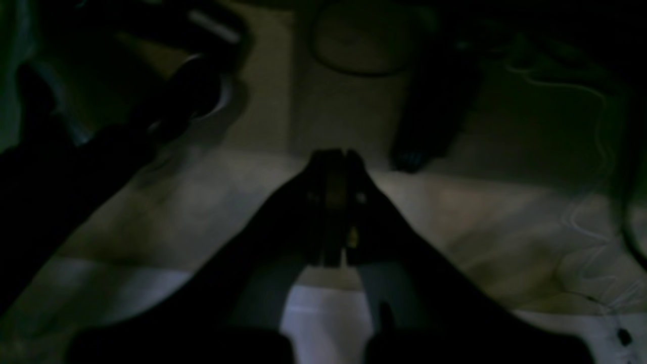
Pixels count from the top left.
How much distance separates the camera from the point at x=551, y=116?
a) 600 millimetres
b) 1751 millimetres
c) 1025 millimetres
a
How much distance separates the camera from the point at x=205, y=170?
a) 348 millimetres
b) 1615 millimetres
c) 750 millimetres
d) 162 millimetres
c
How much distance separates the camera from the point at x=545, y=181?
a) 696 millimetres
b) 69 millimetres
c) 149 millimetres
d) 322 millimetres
a
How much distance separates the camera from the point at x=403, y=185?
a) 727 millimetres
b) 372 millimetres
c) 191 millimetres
a
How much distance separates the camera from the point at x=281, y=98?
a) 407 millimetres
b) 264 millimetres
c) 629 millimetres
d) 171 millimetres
c
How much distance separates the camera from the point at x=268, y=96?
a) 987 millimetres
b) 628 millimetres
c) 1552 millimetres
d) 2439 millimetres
b
